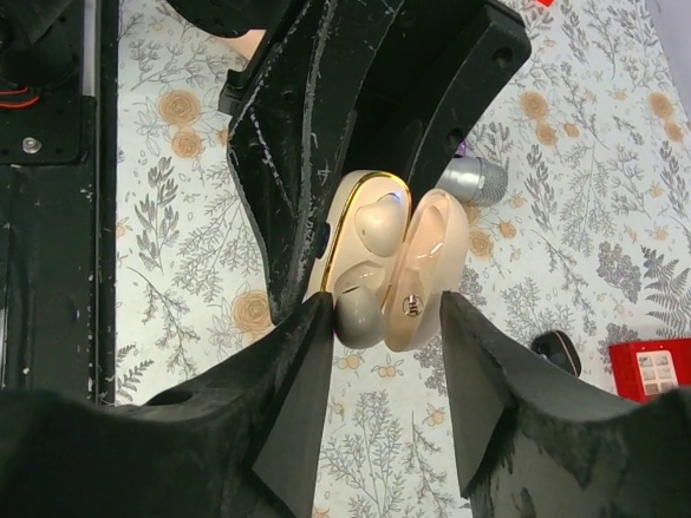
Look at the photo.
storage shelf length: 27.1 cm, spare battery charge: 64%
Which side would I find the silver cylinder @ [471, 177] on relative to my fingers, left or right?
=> Right
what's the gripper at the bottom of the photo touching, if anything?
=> it's at a small open cream case with a gold rim, which another black gripper is also holding.
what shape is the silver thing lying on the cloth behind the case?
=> roughly a cylinder with a rounded end
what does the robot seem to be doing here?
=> it seems to be handling a small earbud case, maybe opening it or taking an earbud out.
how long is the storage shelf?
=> 27.1 cm
